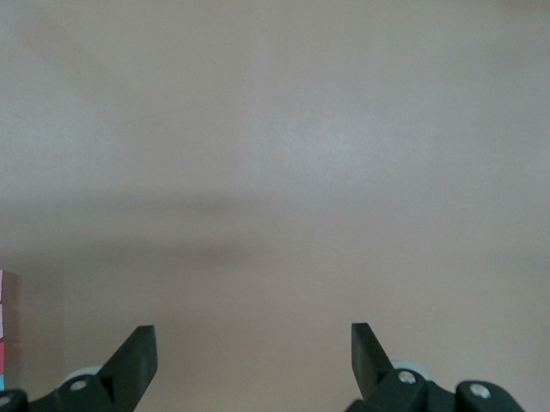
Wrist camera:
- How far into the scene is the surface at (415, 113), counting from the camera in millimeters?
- Around 568 mm
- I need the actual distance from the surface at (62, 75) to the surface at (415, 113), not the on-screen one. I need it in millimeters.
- Around 601 mm
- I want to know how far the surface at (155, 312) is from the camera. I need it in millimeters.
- Around 606 mm
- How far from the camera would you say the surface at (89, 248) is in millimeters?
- Around 590 mm
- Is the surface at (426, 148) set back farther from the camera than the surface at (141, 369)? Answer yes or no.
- Yes
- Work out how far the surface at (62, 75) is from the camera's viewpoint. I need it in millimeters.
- Around 552 mm
